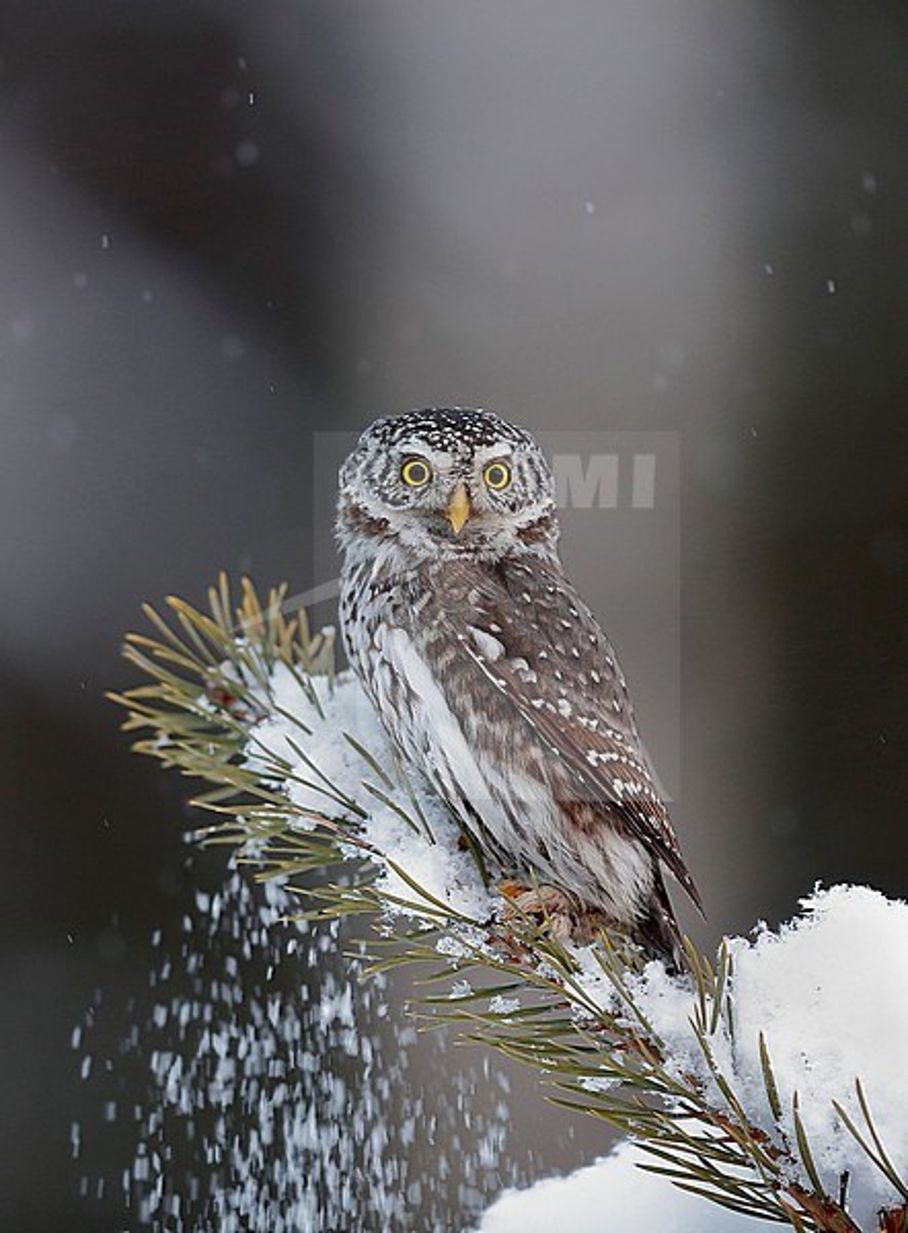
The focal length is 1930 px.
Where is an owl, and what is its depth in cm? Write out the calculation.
Location: (502, 673)
Endpoints: (387, 422), (670, 964)
Size in pixels = sqrt((670 - 387)**2 + (964 - 422)**2) = 611 px
True size ~ 16.3 cm
Distance from the camera = focal length * true size / size in pixels = 1930 * 16.3 / 611 = 51.5 cm
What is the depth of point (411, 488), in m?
0.538
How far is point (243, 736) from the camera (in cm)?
51.7
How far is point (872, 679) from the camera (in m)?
0.696
